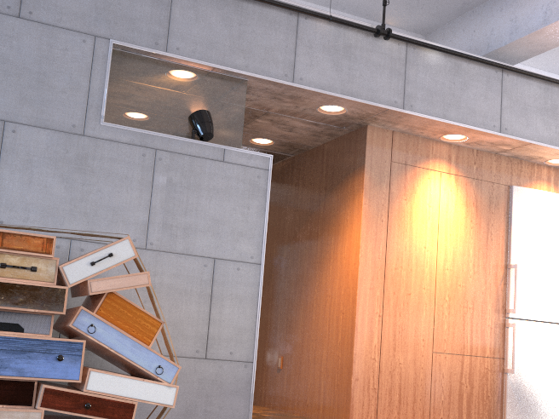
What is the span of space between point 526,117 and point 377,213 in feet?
5.20

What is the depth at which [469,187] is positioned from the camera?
22.9 feet

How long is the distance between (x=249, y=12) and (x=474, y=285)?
3.16 meters

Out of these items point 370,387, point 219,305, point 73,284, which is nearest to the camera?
point 73,284

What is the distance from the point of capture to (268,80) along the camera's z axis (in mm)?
5668

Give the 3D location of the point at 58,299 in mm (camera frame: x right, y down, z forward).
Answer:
(-1184, 481, 3984)

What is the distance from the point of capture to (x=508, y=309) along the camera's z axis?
274 inches

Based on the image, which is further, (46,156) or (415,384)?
(415,384)

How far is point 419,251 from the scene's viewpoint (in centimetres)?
664

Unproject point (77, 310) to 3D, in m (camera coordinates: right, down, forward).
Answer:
(-1.10, 0.55, 4.08)

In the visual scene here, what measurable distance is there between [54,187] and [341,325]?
9.18 ft

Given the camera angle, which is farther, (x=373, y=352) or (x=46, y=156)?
(x=373, y=352)

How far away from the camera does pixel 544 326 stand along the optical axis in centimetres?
707

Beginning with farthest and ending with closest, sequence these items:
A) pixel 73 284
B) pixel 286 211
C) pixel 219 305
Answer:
pixel 286 211 > pixel 219 305 > pixel 73 284

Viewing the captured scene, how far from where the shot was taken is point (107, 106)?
203 inches

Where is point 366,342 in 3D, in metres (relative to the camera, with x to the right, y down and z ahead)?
(0.73, 1.11, 6.28)

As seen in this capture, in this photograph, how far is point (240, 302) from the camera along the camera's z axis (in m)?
5.29

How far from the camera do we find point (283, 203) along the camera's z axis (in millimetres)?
7844

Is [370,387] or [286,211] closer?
[370,387]

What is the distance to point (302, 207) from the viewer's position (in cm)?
744

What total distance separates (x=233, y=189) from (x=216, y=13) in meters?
1.29

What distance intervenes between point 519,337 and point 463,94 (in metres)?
2.28

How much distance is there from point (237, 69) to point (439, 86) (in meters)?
1.82
